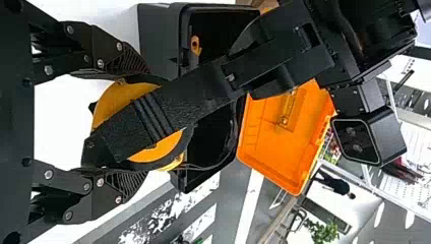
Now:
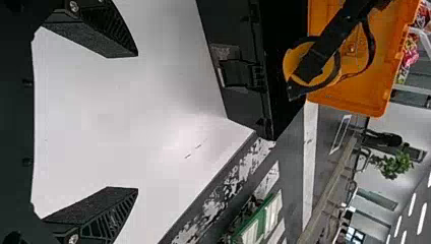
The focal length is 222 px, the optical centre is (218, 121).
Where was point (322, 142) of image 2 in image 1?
[265, 195]
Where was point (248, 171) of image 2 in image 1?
[182, 208]
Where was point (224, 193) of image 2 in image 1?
[148, 227]
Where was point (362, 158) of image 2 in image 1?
[298, 219]
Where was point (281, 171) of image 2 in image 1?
[217, 215]
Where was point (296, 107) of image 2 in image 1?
[223, 162]
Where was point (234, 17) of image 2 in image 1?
[166, 55]
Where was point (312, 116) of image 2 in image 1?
hidden
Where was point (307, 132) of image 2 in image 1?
[252, 182]
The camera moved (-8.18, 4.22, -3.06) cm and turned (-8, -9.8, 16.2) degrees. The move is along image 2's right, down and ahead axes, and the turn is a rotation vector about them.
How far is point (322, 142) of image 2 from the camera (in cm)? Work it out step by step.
Same point in image 1: (265, 195)
Lens distortion: small
Corrected for the turn = (265, 195) rotated by (8, 9.8, -16.2) degrees = (319, 144)
Parallax in x = 319 − 322 = -3 px, too small to triangulate
Estimated depth ≈ 472.5 cm
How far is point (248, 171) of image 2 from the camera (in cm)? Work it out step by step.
Same point in image 1: (182, 208)
Lens distortion: small
Corrected for the turn = (182, 208) rotated by (8, 9.8, -16.2) degrees = (241, 175)
Parallax in x = 241 − 248 = -7 px, too small to triangulate
Estimated depth ≈ 244.4 cm
